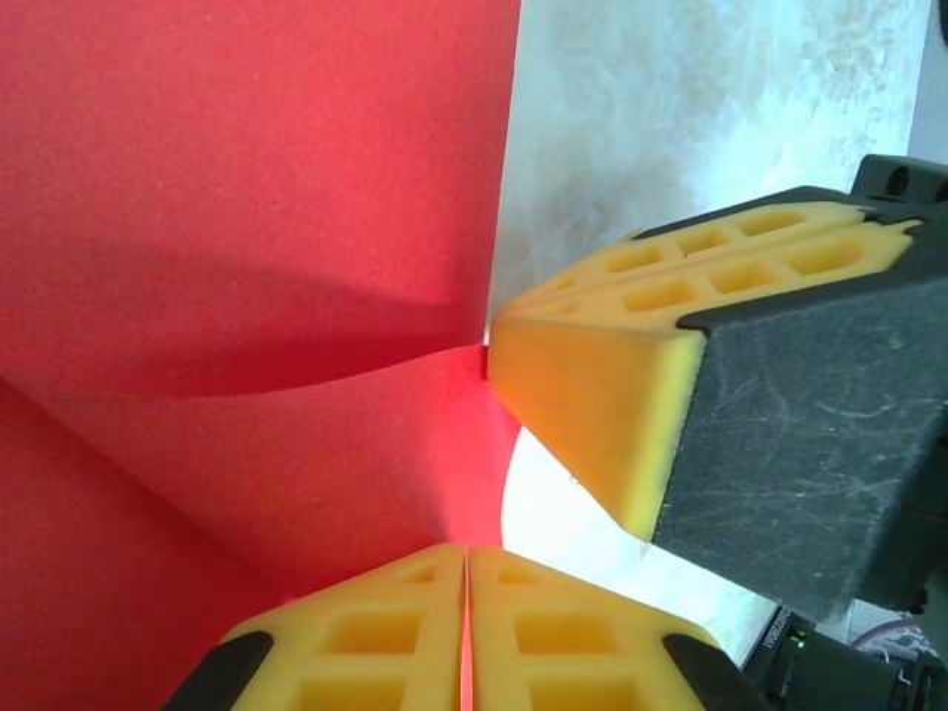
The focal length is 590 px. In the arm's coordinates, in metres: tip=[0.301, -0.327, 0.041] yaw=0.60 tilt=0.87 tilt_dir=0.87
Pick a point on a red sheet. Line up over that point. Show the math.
Red sheet: pixel (248, 188)
Spot straight below the gripper: (391, 531)
Offset right in the picture ~ -0.019 m
Offset up in the picture ~ 0.059 m
Picture right, in the arm's axes = (cos(yaw), sin(yaw)) = (cos(0.60), sin(0.60)) = (0.825, 0.565)
Picture up, in the arm's axes = (-sin(yaw), cos(yaw)) = (-0.565, 0.825)
Move = offset right * picture right + offset up * picture up = -0.019 * (0.825, 0.565) + 0.059 * (-0.565, 0.825) = (-0.049, 0.038) m
New position = tip + move = (0.301, -0.327) + (-0.049, 0.038) = (0.252, -0.289) m
Length of the move = sqrt((-0.049)**2 + 0.038**2) = 0.062 m
Lined up already (within 0.02 m)? 0.062 >= 0.02, so no
